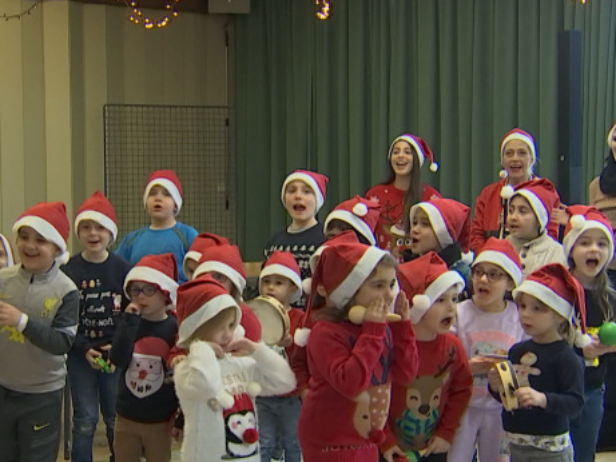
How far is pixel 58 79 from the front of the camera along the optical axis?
945cm

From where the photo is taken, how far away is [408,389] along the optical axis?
3685 mm

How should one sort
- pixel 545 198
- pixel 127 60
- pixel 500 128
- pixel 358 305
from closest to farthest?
pixel 358 305 < pixel 545 198 < pixel 500 128 < pixel 127 60

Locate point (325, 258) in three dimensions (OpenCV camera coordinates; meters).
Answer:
(0.05, 0.08, 3.33)

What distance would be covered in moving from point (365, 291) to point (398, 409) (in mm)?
580

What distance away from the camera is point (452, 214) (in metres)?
4.93

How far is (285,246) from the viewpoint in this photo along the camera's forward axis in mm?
5323

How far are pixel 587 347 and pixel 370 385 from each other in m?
0.92

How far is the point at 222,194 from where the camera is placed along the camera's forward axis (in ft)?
33.9

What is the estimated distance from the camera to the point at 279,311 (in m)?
3.99

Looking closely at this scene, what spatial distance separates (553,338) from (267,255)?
5.37 feet

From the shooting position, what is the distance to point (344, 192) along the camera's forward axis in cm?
953

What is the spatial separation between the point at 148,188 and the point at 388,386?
8.50 feet

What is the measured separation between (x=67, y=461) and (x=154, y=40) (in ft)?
16.6

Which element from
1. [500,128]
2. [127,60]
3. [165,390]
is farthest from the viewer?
[127,60]

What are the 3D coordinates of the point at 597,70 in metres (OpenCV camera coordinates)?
(1.84, -1.02, 7.76)

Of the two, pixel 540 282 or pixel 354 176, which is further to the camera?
pixel 354 176

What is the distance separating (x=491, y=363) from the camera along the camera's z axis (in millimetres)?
3862

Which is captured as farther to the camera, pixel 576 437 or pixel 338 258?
pixel 576 437

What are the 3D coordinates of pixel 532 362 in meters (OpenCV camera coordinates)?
(0.69, 0.40, 3.69)

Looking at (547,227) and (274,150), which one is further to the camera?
(274,150)

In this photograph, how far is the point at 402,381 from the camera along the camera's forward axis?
349cm

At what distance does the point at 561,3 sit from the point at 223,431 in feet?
18.3
